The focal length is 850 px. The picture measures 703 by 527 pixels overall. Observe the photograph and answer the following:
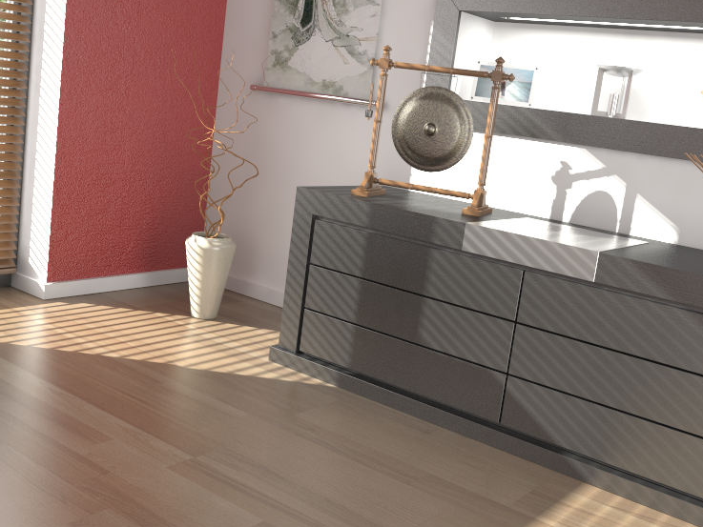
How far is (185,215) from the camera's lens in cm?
379

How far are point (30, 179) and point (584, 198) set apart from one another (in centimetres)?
210

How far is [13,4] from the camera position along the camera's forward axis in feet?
10.3

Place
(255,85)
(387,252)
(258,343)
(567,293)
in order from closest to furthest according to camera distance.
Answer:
(567,293) < (387,252) < (258,343) < (255,85)

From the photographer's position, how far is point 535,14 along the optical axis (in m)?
2.82

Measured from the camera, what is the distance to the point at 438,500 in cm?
204

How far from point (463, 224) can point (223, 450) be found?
2.99ft

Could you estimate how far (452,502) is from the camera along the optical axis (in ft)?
6.70

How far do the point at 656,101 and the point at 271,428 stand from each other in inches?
66.7

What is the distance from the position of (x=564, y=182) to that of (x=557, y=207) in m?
0.09

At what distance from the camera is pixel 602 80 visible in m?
2.83

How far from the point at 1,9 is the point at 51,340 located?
1246 mm

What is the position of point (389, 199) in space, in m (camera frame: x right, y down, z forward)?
(0.13, -0.21, 2.76)

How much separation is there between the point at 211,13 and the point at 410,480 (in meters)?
2.35

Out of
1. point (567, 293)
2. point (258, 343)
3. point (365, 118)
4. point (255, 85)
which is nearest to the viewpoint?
point (567, 293)

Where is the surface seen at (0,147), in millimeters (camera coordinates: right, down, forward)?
(-1334, -443, 3214)

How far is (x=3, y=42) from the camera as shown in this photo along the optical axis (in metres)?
3.13

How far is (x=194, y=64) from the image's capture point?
11.9ft

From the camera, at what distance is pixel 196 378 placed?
2.65m

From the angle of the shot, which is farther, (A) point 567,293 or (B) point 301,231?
(B) point 301,231

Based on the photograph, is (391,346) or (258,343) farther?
(258,343)

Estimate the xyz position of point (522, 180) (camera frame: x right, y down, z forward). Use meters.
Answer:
(0.59, -0.29, 2.91)

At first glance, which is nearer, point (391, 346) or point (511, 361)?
point (511, 361)
